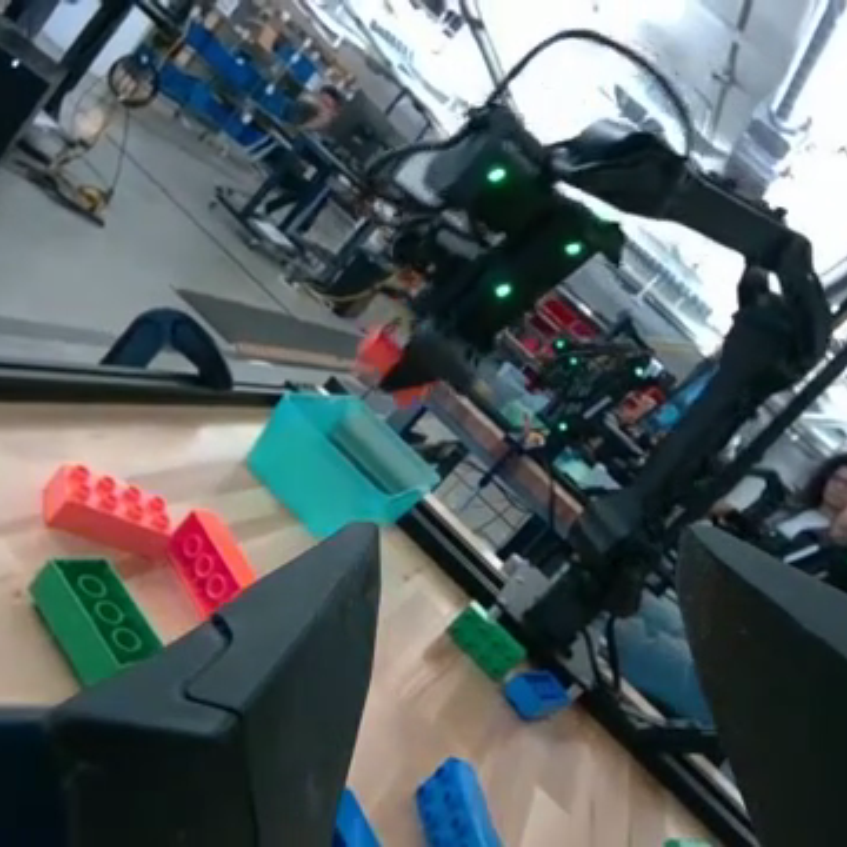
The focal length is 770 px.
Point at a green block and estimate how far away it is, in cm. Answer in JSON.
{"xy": [88, 610], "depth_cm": 34.4}
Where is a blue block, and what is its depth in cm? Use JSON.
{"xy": [450, 796], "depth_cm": 41.8}
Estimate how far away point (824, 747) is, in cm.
7.3
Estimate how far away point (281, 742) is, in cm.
6.4
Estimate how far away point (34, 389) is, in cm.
47.3
